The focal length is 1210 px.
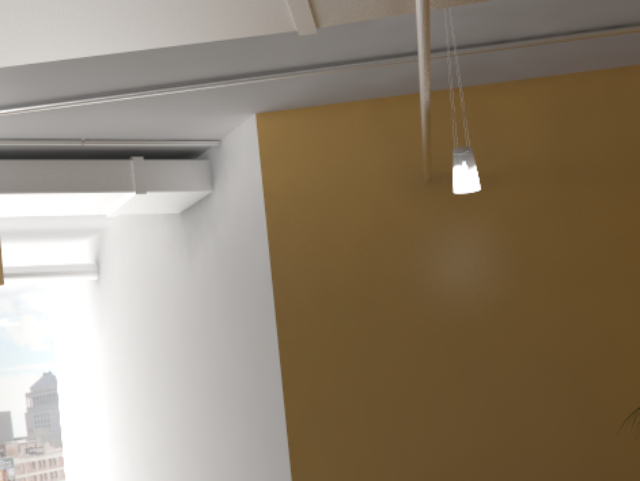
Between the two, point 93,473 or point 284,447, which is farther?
point 93,473

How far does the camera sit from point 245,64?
8754 mm

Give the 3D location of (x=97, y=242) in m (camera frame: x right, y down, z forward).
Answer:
(-2.75, 0.03, 14.87)

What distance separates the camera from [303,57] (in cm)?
874

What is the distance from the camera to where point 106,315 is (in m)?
14.6

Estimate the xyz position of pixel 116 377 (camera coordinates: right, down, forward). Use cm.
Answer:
(-244, 163, 1432)

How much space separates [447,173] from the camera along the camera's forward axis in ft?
32.4

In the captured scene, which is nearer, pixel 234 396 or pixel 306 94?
pixel 306 94

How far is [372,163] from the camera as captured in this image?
9.94 m

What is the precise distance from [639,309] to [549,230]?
941 millimetres

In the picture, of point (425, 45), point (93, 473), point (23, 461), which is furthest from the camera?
point (23, 461)

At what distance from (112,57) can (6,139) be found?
85.6 inches

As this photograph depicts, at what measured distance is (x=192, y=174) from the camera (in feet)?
36.1

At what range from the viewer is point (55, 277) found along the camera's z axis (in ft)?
48.0

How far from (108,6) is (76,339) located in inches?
416

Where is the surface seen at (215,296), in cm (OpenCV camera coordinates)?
(-97, 52, 1111)

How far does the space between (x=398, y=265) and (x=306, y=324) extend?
886 millimetres

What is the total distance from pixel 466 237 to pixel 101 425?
23.0 ft

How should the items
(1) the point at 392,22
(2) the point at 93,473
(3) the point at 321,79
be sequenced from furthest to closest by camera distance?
(2) the point at 93,473, (3) the point at 321,79, (1) the point at 392,22

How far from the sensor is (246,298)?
10.4 m

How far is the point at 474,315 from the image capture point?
9.68 m

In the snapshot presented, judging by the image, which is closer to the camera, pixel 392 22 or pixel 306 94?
pixel 392 22

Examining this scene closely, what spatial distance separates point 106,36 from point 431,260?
4.11 metres
